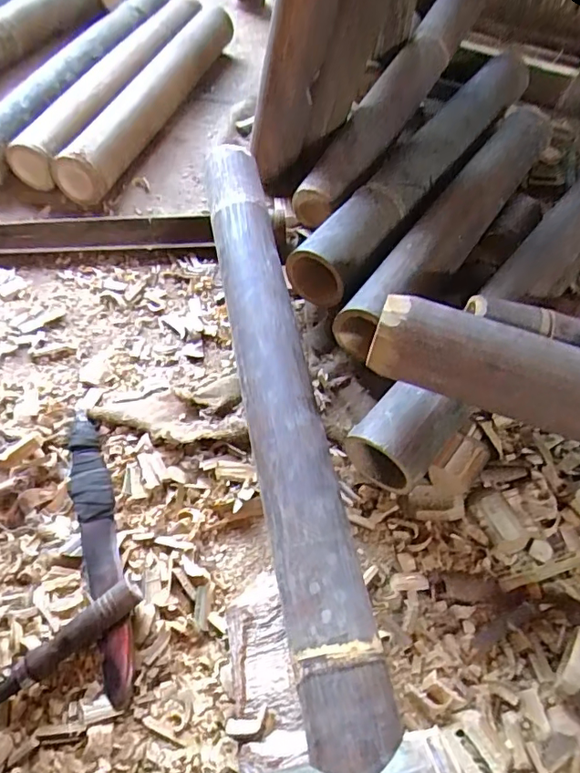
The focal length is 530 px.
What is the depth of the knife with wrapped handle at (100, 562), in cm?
49.0
